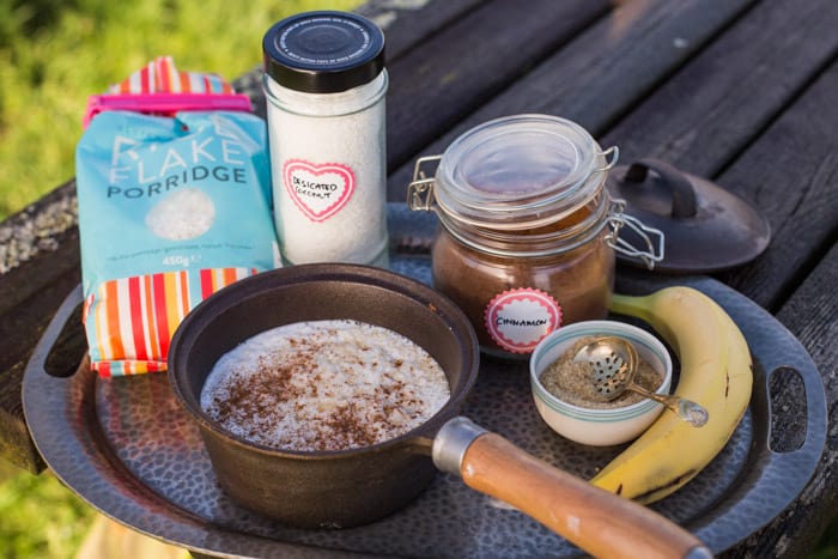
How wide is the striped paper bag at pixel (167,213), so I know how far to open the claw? Somewhere near 0.117 m.
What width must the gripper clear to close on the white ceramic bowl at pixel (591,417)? I'd estimate 0.073 m.
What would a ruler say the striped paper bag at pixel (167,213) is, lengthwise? Approximately 0.179 m.
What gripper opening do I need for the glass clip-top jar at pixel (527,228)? Probably around 0.109 m.
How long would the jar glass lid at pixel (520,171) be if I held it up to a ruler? Maybe 0.095 m.
